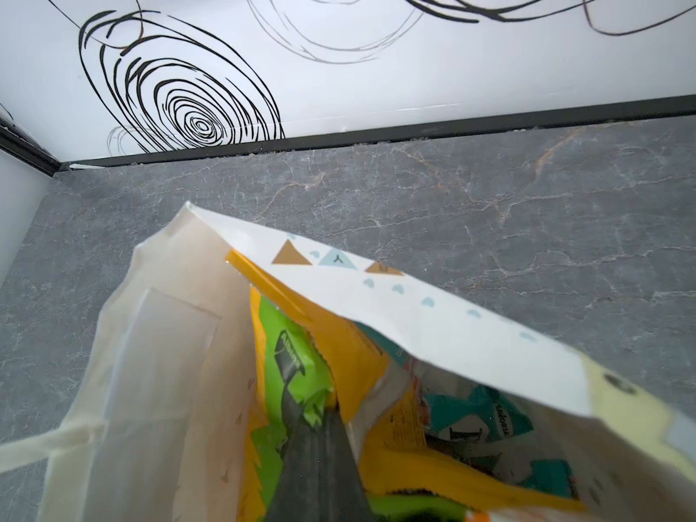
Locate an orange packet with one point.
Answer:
(361,357)

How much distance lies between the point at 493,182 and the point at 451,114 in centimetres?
11.8

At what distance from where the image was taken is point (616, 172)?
336 millimetres

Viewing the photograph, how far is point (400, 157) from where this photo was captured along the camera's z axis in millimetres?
396

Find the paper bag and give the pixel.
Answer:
[428,307]

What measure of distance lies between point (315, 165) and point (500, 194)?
0.24m

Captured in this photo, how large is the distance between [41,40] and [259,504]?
2.011 feet

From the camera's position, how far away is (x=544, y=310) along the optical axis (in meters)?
0.31

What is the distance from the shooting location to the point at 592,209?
1.078 ft

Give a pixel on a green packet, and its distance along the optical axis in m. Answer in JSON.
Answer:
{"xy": [288, 361], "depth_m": 0.087}

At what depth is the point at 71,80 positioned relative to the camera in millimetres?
424

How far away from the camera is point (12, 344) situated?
0.43 metres

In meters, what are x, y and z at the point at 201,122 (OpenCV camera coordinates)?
(-0.250, -0.220, 0.472)

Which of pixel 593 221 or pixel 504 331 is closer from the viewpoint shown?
pixel 504 331

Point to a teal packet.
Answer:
(492,415)

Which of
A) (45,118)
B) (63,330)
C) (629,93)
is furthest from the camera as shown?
(45,118)

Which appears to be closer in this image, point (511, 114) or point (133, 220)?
point (511, 114)

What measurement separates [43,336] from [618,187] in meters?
0.80

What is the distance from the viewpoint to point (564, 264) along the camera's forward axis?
317mm

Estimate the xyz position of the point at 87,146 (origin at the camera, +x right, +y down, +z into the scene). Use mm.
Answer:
(-556, -227, 564)

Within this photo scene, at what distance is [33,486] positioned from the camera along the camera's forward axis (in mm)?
348
